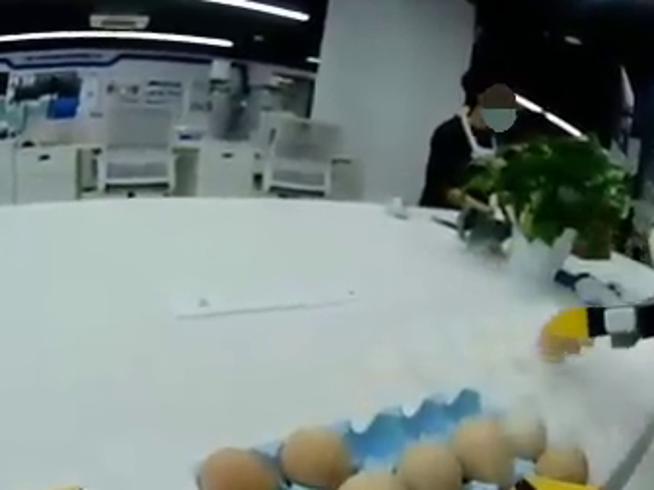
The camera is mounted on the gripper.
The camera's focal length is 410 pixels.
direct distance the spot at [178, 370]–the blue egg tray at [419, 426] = 20.5 centimeters
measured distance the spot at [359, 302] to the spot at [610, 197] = 59.3 centimeters
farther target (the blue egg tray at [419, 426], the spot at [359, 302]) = the spot at [359, 302]
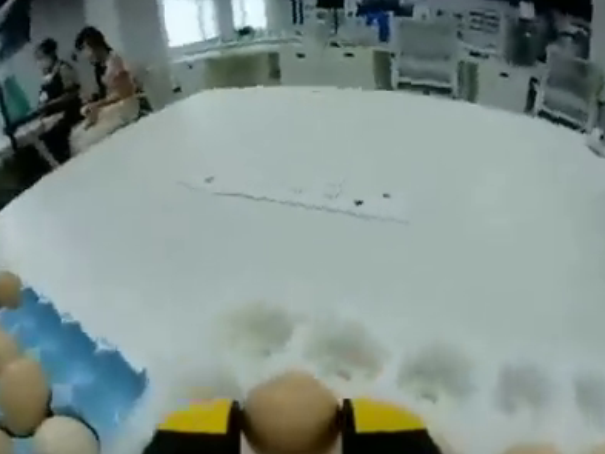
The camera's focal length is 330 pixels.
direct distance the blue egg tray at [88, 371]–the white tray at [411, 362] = 21.1 centimeters
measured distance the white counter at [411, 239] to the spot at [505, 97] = 224.5 centimeters
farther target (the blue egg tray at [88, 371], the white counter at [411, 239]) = the white counter
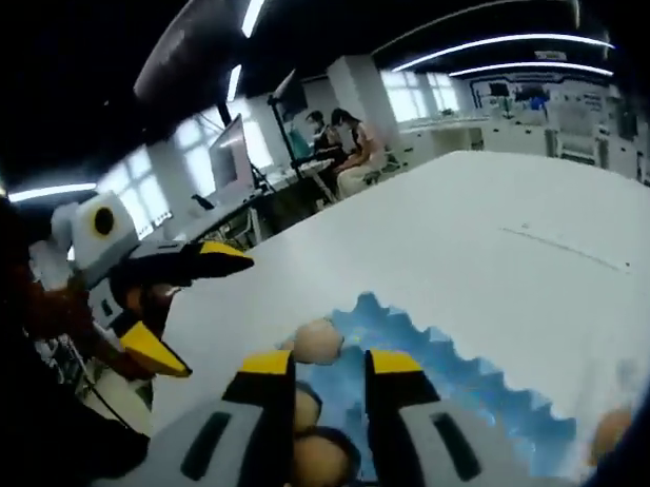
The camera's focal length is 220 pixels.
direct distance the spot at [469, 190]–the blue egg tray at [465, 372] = 43.3 centimeters
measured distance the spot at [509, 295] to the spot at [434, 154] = 294.3 centimeters
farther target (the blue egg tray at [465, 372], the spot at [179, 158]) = the spot at [179, 158]
